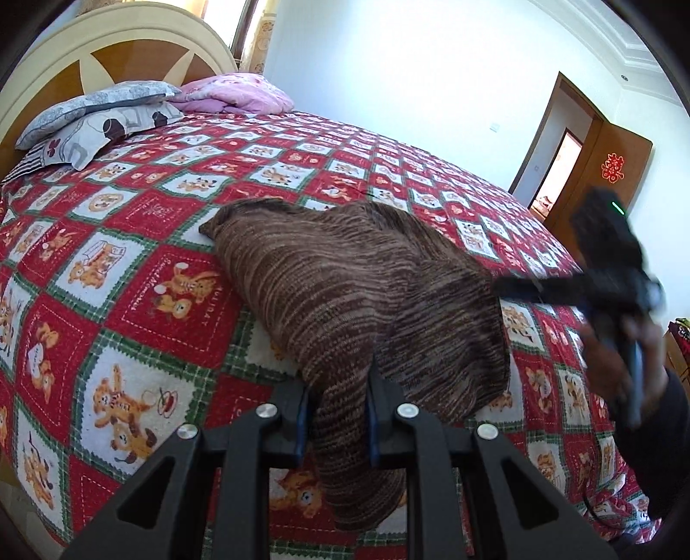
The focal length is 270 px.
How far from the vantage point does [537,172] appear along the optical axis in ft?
10.201

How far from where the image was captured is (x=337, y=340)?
10.8 centimetres

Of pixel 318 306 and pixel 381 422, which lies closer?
pixel 381 422

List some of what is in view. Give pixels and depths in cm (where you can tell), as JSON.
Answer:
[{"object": "headboard", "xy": [108, 51]}, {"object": "pink quilt", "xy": [233, 92], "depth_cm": 79.0}, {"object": "brown striped knit garment", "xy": [357, 293], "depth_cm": 13.3}, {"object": "red patchwork bedspread", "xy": [129, 267], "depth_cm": 16.3}, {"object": "open wooden door", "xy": [604, 181]}]

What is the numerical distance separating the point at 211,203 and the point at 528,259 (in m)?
0.612

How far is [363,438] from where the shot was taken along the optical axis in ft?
0.298

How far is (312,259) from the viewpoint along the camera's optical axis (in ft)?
0.489

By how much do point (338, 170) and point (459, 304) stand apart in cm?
41.5

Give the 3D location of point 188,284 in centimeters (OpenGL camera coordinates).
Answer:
(-11.0, 0.6, -17.2)

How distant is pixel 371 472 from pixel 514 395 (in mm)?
187

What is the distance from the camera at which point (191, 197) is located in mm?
264

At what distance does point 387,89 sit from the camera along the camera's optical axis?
66.33 inches

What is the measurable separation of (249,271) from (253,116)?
0.976 m

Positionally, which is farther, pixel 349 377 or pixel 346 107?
pixel 346 107

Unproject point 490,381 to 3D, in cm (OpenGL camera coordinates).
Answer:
(12.4, -7.1, -17.7)

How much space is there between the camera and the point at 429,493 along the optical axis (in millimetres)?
47

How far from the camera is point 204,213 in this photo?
244 mm

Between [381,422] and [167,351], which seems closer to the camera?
[381,422]
